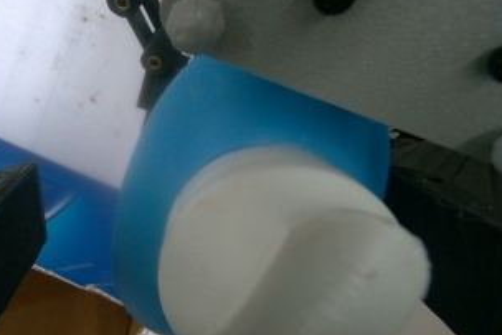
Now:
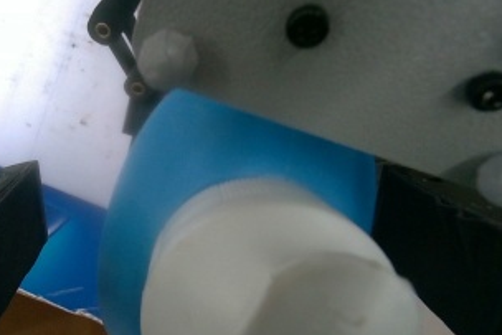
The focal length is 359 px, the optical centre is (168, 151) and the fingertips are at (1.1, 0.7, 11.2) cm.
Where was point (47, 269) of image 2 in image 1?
[57, 245]
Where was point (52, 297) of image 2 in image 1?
[61, 272]
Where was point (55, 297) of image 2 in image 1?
[65, 272]
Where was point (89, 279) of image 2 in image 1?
[99, 256]
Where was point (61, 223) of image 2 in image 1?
[70, 200]
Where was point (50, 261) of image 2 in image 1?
[60, 237]
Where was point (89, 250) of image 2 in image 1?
[98, 227]
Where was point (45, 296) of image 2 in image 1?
[55, 270]
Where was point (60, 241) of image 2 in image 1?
[69, 218]
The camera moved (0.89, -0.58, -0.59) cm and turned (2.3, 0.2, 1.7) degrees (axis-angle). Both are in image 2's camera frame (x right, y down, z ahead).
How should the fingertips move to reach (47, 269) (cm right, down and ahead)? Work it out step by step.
In image 1: (57, 245)
Lens distortion: small
With the camera's turn undone = (57, 245) rotated by (-2.3, -0.2, -1.7) degrees = (57, 264)
Shift in x = 57 - 47 = 10 px
Pixels from centre = 57 - 168 = -111 px
Depth = (focal length · move right - pixels from centre · move ahead) / shift = (359 · 0.89 - (-111) · (-0.59)) / 10 = (319.51 - 65.49) / 10 = 254.02 / 10 = 25.4 cm
Right of the camera = (x - centre x) · depth / focal length = (47 - 168) · 25.4 / 359 = -8.6 cm
Down from the camera = (y - centre y) · depth / focal length = (269 - 151) · 25.4 / 359 = 8.3 cm
Offset = (right, down, depth) - fingertips = (-8.6, 8.3, 25.4) - (1.1, 0.7, 11.2) = (-9.7, 7.6, 14.2) cm
Would closing now pinch that exact spot? no
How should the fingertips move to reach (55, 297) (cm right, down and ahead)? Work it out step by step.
In image 1: (65, 272)
Lens distortion: small
With the camera's turn undone = (65, 272) rotated by (-2.3, -0.2, -1.7) degrees = (66, 291)
Shift in x = 66 - 55 = 11 px
Pixels from centre = 66 - 168 = -102 px
Depth = (focal length · move right - pixels from centre · move ahead) / shift = (359 · 0.89 - (-102) · (-0.59)) / 11 = (319.51 - 60.18) / 11 = 259.33 / 11 = 23.6 cm
Right of the camera = (x - centre x) · depth / focal length = (55 - 168) · 23.6 / 359 = -7.4 cm
Down from the camera = (y - centre y) · depth / focal length = (297 - 151) · 23.6 / 359 = 9.6 cm
Offset = (right, down, depth) - fingertips = (-7.4, 9.6, 23.6) - (1.1, 0.7, 11.2) = (-8.5, 8.9, 12.4) cm
Would closing now pinch that exact spot? no
